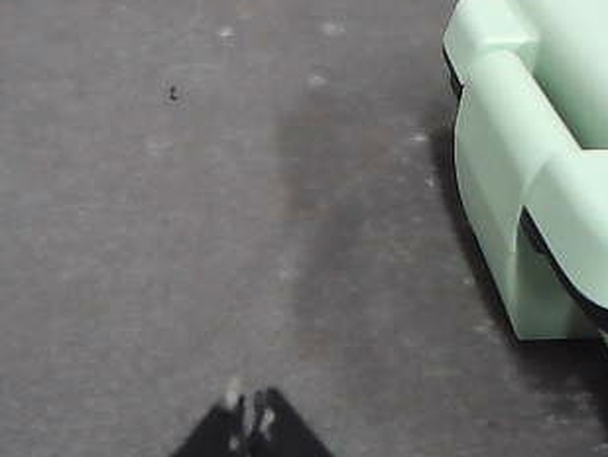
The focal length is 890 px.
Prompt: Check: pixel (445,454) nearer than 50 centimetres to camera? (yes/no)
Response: Yes.

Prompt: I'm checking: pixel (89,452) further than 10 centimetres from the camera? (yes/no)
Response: Yes.

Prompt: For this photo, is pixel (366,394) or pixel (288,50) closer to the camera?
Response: Pixel (366,394).

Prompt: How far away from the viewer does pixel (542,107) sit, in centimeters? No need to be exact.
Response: Around 29 centimetres.

